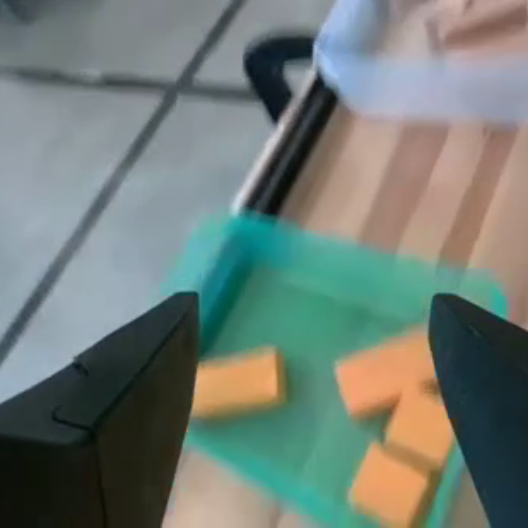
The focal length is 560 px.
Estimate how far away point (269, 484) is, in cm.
25.3
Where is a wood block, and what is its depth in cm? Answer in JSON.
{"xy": [241, 380], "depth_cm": 32.8}
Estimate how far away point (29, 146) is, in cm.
253.6
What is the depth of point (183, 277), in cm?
33.6
